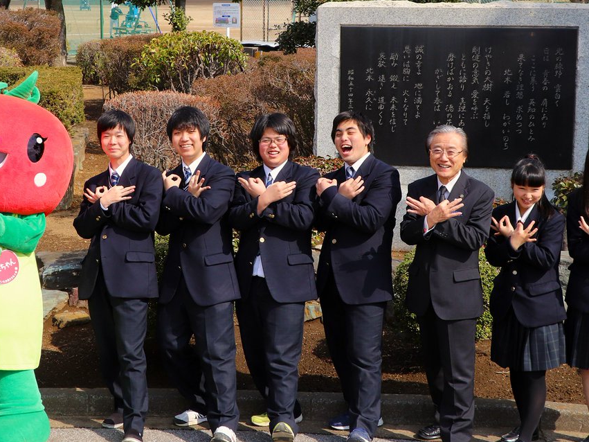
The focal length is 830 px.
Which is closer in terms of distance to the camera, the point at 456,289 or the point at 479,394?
the point at 456,289

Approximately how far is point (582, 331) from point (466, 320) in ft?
1.98

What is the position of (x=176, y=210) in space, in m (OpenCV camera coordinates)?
(-0.62, -0.05, 4.36)

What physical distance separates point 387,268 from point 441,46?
147 inches

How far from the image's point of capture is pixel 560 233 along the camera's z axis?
427cm

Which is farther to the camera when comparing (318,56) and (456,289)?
(318,56)

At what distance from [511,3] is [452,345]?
430 cm

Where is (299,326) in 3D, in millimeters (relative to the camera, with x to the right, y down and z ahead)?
(26, 566, 4434)

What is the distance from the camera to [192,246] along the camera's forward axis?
175 inches

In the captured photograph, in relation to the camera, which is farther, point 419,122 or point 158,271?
point 419,122

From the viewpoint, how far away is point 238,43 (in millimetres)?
12384

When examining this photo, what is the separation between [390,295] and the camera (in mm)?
4397

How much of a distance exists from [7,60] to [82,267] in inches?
400

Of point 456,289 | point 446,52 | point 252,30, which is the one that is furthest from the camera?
point 252,30

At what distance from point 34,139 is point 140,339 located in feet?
3.91

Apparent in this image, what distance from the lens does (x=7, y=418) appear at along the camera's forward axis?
4.24m

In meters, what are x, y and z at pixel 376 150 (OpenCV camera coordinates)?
(0.77, -0.66, 7.76)

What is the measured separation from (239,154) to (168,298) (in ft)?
17.0

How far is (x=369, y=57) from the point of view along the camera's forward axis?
7627 mm

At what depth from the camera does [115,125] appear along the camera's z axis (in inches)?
175

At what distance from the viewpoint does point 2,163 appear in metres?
4.19

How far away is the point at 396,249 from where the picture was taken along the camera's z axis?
7637 mm

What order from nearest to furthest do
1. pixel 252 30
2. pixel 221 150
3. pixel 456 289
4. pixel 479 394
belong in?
pixel 456 289 < pixel 479 394 < pixel 221 150 < pixel 252 30
